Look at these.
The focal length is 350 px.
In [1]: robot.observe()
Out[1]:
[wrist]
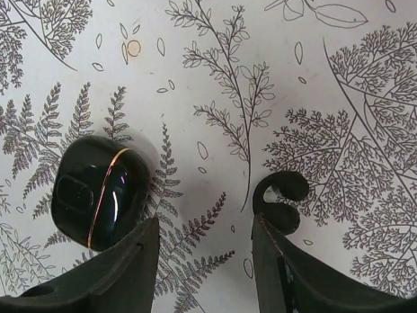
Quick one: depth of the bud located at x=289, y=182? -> approx. 155 millimeters
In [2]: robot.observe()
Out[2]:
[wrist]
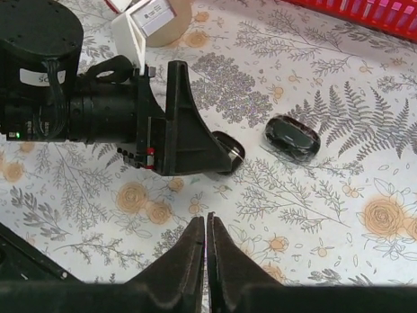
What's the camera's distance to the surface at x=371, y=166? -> approx. 402 millimeters
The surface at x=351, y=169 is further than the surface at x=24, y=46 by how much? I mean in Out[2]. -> approx. 175 millimeters
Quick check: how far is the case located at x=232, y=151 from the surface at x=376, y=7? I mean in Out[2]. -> approx. 244 millimeters
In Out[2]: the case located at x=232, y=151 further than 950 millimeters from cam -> no
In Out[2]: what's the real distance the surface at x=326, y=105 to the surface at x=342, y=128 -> approx. 36 millimeters
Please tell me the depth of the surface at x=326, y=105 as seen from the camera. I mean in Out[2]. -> approx. 439 millimeters
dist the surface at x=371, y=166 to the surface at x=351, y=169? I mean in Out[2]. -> approx. 22 millimeters
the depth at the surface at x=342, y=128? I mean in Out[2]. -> approx. 424 millimeters
